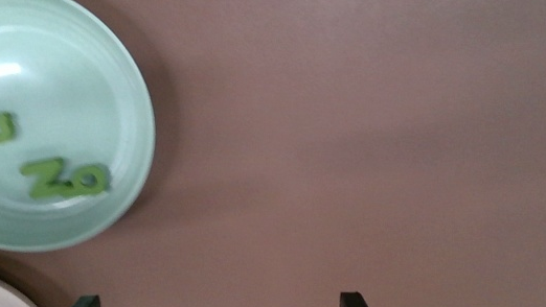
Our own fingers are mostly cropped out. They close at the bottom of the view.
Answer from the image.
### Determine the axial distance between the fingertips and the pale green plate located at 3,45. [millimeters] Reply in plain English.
The axial distance from the jaws to the pale green plate located at 3,45 is 145 mm.

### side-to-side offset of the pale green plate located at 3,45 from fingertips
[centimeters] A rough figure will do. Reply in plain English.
The arm's lateral step to align the jaws with the pale green plate located at 3,45 is 17 cm left.

